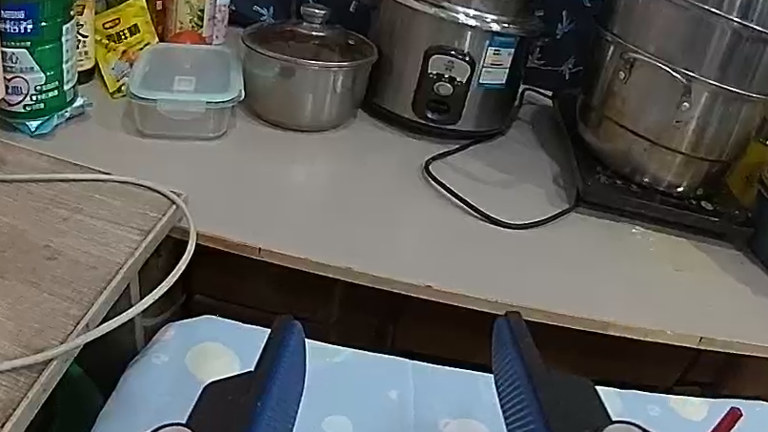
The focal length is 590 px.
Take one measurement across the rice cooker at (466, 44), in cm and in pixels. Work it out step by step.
Real size ≈ 22.3 cm
Opposite edges: (375, 13), (525, 64)
Size in pixels = √((525 − 375)² + (64 − 13)²) = 158 px
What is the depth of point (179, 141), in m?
0.70
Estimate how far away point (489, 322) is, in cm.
60.8
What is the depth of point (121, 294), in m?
0.44
